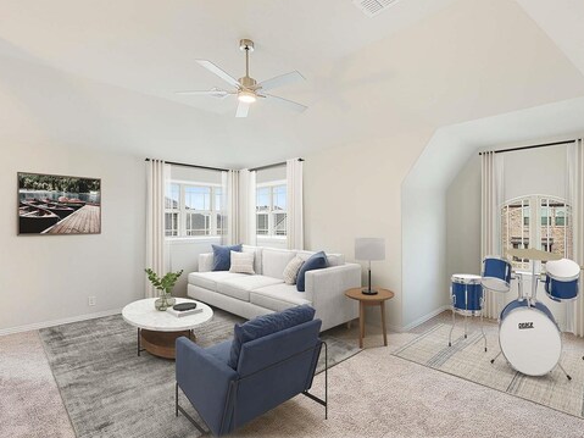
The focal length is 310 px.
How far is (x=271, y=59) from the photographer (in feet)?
11.0

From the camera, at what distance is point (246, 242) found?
6.77m

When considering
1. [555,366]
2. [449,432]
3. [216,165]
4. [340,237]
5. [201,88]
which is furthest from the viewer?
[216,165]

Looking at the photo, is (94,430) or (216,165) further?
(216,165)

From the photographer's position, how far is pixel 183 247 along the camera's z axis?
20.8 feet

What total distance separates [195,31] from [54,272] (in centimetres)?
411

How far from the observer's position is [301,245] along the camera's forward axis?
18.3ft

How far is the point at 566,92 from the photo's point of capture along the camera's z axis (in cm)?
269

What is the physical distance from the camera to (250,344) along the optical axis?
75.3 inches

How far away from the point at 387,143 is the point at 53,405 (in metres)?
4.47

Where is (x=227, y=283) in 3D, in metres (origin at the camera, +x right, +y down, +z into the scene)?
(-0.96, 0.99, 4.93)

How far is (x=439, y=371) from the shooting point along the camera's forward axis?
3.04 m

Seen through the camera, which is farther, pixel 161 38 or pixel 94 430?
pixel 161 38

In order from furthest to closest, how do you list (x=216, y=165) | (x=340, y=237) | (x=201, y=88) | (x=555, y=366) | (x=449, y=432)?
(x=216, y=165)
(x=340, y=237)
(x=201, y=88)
(x=555, y=366)
(x=449, y=432)

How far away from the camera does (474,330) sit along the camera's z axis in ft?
13.4

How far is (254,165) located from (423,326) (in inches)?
174

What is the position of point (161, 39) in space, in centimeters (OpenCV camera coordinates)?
(-121, -170, 313)

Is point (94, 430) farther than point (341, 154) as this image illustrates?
No

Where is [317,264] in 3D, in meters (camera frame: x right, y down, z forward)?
(0.38, 0.62, 4.31)

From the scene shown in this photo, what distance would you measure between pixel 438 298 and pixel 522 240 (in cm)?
152

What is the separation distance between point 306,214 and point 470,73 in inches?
131

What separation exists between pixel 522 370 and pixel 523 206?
2448 millimetres

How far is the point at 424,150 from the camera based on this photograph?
3918 mm
